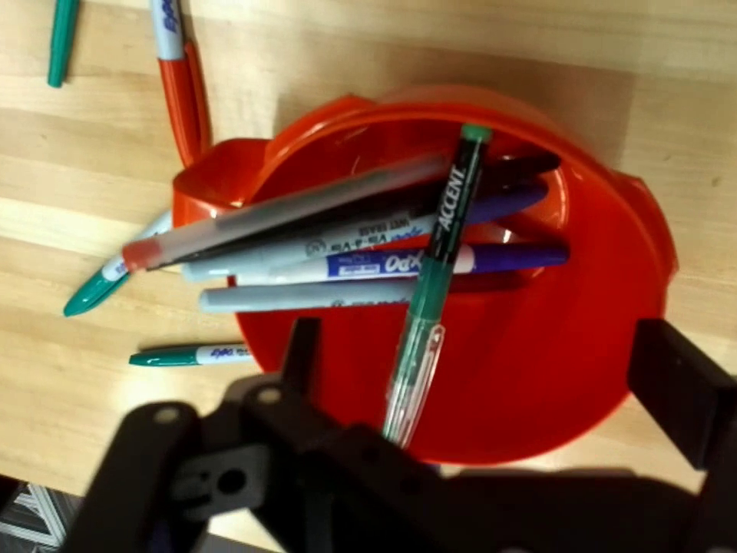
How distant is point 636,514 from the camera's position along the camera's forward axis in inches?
3.35

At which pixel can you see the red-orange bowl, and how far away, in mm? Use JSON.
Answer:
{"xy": [520, 383], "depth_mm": 253}

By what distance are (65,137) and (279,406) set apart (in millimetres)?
229

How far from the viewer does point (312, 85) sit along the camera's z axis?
0.232m

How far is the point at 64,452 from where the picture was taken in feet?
1.430

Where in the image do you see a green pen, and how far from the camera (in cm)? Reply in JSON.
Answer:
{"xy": [432, 288], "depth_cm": 18.1}

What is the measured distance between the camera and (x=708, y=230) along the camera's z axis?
0.226 meters

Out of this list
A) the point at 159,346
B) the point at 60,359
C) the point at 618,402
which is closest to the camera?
the point at 618,402

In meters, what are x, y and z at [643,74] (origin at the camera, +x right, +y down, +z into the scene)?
(0.099, -0.073, 0.201)

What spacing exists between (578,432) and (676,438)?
89mm

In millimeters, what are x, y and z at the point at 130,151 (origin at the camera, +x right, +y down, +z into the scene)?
(-114, -60, 270)

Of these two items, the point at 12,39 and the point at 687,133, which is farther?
the point at 12,39

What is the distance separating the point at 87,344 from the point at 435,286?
26.8 centimetres

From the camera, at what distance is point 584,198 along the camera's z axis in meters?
0.216

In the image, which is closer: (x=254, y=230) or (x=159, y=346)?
(x=254, y=230)

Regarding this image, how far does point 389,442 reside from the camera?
0.303 feet

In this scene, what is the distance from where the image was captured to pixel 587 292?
22.5 centimetres

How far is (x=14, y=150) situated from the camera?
0.286 m

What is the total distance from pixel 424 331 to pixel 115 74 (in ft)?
0.592
